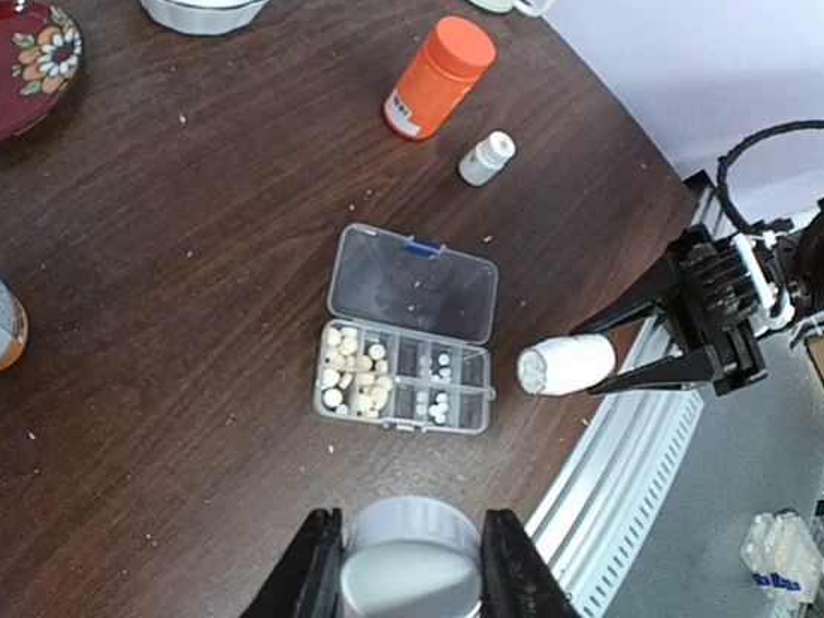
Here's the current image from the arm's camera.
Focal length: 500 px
Sliding a ruler held flat across the picture from its top edge downward, which of the white bottle at pixel (487, 158) or the orange-red bottle at pixel (457, 51) does the ruler reach first?
A: the white bottle
B: the orange-red bottle
-> B
Ranked by vertical place in the image, with rank 1 nearest the top edge, which of the orange-red bottle at pixel (457, 51) or the white bottle at pixel (487, 158) has the higher-numbered rank?
A: the white bottle
B: the orange-red bottle
-> A
